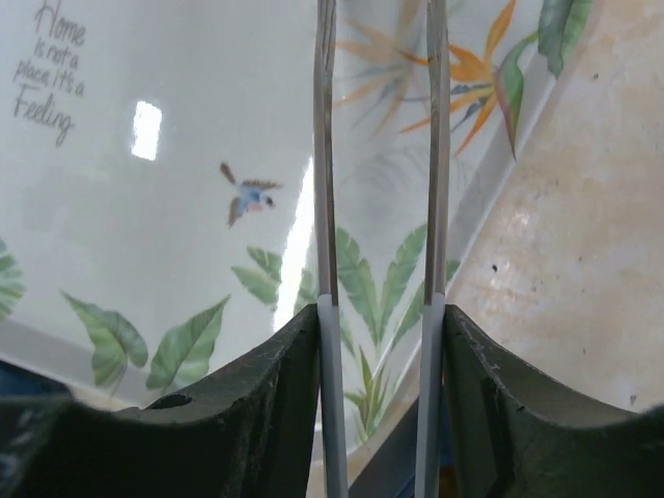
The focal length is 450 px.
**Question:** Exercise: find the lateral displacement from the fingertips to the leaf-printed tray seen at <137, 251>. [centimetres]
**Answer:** Looks like 13.0 centimetres to the left.

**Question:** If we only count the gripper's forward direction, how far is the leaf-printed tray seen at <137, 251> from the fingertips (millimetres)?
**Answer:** I'd say 70 millimetres.

